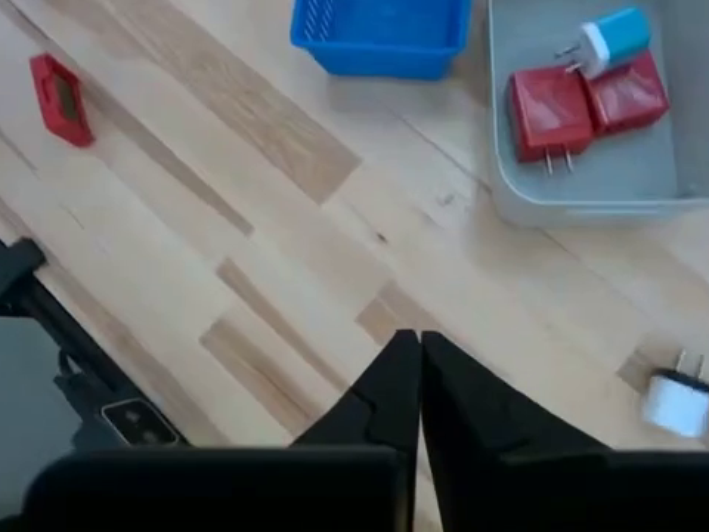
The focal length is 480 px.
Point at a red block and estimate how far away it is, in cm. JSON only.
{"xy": [628, 101], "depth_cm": 30.9}
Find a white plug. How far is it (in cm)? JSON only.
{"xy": [680, 396], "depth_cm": 28.4}
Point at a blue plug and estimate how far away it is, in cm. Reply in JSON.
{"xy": [612, 43], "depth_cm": 28.7}
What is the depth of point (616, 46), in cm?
28.7
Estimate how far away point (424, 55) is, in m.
0.31
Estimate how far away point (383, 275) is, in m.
0.34
